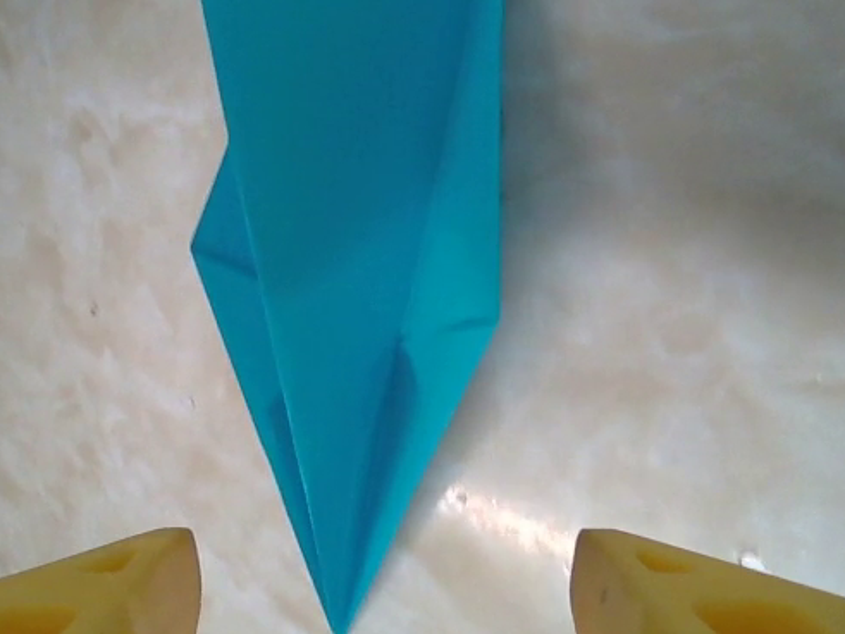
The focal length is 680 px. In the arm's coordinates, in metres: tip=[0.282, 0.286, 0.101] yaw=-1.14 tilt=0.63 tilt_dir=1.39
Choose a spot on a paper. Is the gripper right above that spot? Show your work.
Paper: pixel (345, 248)
Spot straight below the gripper: (570, 413)
Gap right in the picture ≈ -0.045 m
Gap up in the picture ≈ 0.041 m
Picture right, in the arm's axes = (cos(yaw), sin(yaw)) = (cos(-1.14), sin(-1.14)) = (0.418, -0.909)
Picture up, in the arm's axes = (-sin(yaw), cos(yaw)) = (0.909, 0.418)
Move = gap right * picture right + gap up * picture up = -0.045 * (0.418, -0.909) + 0.041 * (0.909, 0.418) = (0.018, 0.058) m
Target = tip + move = (0.282, 0.286) + (0.018, 0.058) = (0.300, 0.344) m
Length of the move = sqrt(0.018^2 + 0.058^2) = 0.061 m
Lined up (within 0.02 m)? 0.061 >= 0.02, so no
